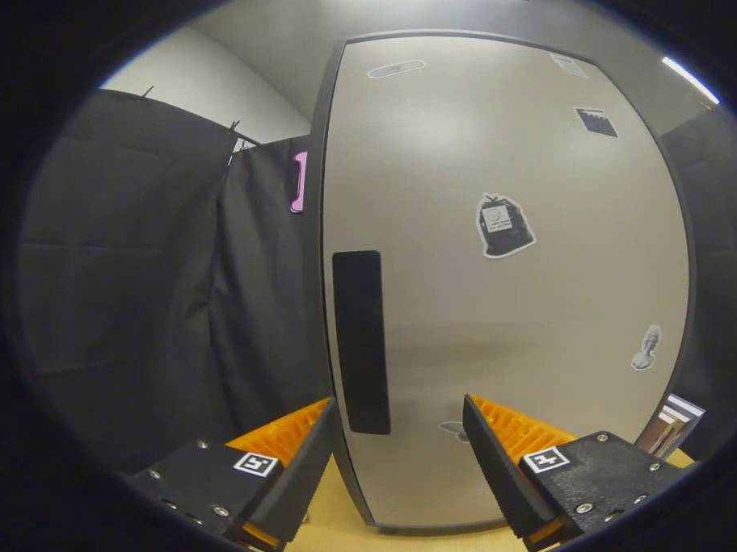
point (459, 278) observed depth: 173 millimeters
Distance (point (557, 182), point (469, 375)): 185 millimeters
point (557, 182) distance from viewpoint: 156 millimeters
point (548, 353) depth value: 154 millimeters
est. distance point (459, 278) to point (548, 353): 95 millimeters
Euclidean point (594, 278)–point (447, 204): 131 millimeters
